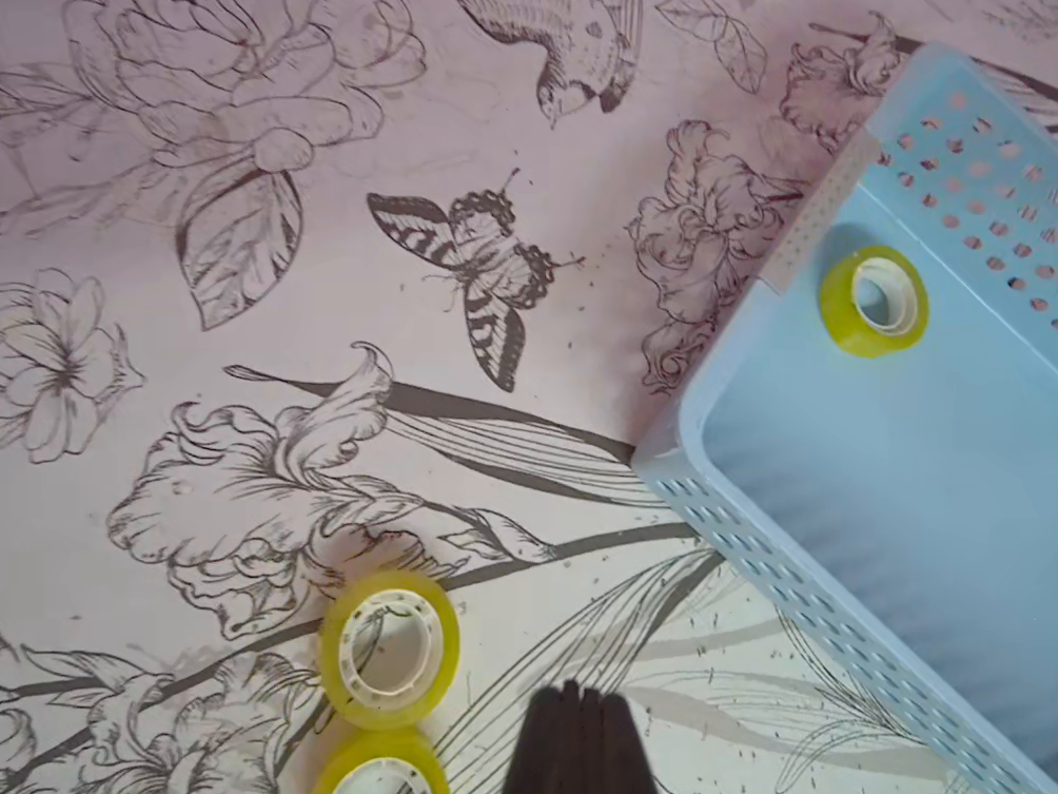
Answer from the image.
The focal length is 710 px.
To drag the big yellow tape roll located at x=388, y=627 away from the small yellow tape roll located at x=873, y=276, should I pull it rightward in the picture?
no

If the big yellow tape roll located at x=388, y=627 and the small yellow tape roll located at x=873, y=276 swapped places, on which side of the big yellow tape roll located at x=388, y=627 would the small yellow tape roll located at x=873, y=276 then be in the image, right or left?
left

